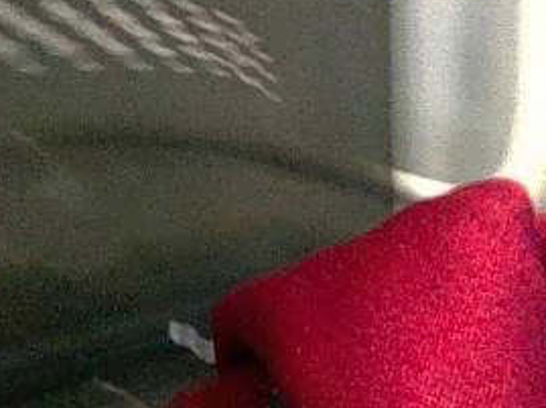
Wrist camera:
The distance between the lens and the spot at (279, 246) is 0.40 m.
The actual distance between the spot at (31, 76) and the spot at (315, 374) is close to 0.28 m.
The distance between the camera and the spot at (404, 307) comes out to 0.08 m.
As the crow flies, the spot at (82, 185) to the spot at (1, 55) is 0.06 m.
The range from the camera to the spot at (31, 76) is 0.33 m.
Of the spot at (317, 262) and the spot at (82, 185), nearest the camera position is the spot at (317, 262).
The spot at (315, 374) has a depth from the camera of 0.08 m.
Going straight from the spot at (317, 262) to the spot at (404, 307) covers 0.02 m.
